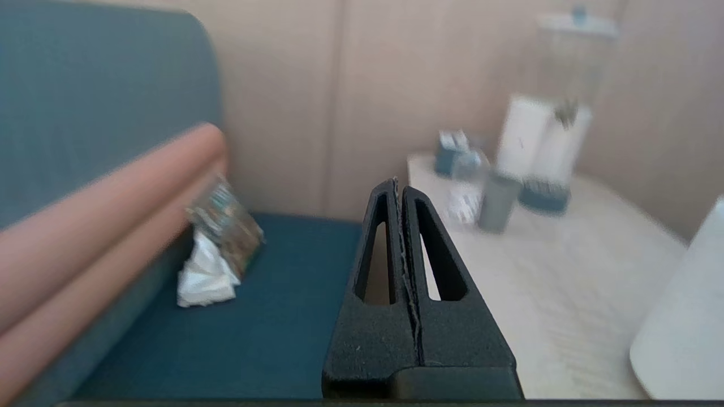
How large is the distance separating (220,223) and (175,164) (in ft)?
0.614

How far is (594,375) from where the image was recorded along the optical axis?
476 mm

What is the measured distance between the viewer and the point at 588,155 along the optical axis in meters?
1.270

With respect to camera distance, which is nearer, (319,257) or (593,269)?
(593,269)

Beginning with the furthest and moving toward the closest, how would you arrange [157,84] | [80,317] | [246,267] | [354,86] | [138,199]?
[354,86], [246,267], [157,84], [138,199], [80,317]

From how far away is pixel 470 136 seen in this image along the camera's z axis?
1311 mm

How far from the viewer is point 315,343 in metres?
0.843

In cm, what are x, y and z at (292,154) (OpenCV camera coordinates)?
(-25.8, -19.8, 133.6)

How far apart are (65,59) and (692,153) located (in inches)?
69.72

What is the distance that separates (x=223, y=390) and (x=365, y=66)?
0.986 m

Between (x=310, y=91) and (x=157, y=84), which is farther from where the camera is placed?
(x=310, y=91)

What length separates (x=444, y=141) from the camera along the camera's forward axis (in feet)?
3.732

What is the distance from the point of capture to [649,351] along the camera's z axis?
0.446m

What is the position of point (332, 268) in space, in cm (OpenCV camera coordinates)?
(-9.3, 17.7, 111.1)

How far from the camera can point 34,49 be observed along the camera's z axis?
1.945 ft

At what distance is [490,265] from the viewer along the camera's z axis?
68.7cm

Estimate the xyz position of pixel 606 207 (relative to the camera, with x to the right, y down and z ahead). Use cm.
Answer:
(66.1, -0.4, 101.1)

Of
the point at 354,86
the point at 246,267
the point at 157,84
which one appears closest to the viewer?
the point at 157,84

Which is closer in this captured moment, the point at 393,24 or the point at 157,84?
the point at 157,84

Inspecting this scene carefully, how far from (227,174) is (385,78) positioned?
0.594 m

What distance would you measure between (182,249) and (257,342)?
37.1 cm

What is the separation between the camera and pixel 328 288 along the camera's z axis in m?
1.021

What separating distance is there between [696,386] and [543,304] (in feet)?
0.714
